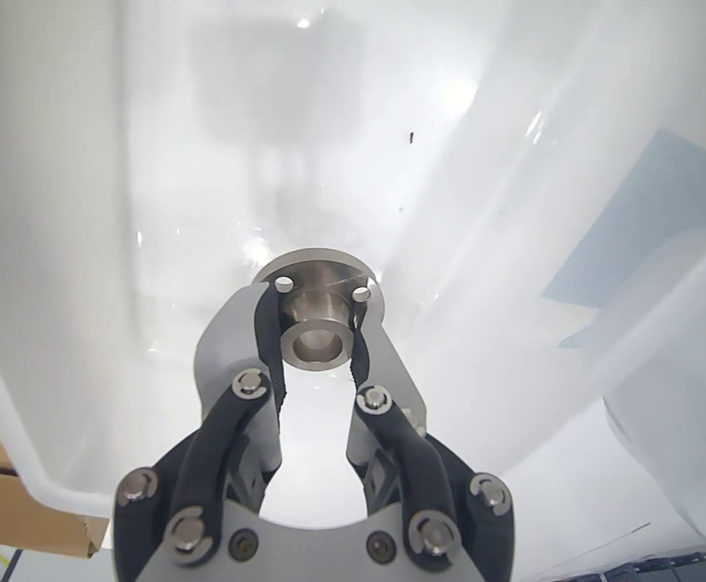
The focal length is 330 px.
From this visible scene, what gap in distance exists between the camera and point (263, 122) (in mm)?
142

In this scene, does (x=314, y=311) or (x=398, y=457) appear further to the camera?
(x=314, y=311)

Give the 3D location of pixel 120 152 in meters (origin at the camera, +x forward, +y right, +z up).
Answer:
(0.138, -0.105, 0.064)

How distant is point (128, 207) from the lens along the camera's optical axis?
0.151 m

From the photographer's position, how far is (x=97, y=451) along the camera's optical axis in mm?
161

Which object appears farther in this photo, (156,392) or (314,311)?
(156,392)

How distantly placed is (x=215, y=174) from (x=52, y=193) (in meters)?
0.083

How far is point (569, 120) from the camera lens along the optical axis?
0.523 ft

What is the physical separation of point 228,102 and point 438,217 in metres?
0.113

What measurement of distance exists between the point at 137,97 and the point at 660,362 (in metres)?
0.354

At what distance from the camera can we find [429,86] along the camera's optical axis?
0.144 m

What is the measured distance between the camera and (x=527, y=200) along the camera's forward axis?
179 millimetres

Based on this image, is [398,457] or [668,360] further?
[668,360]

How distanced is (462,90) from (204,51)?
0.106m

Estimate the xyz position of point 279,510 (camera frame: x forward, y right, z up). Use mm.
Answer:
(369, -89, -272)

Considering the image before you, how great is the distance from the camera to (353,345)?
0.123 metres

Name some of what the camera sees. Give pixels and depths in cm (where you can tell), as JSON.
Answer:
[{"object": "clear plastic bin", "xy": [58, 241]}, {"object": "metal flanged bushing", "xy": [318, 309], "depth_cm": 13.0}]

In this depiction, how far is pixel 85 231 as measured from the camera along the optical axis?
6.06 inches
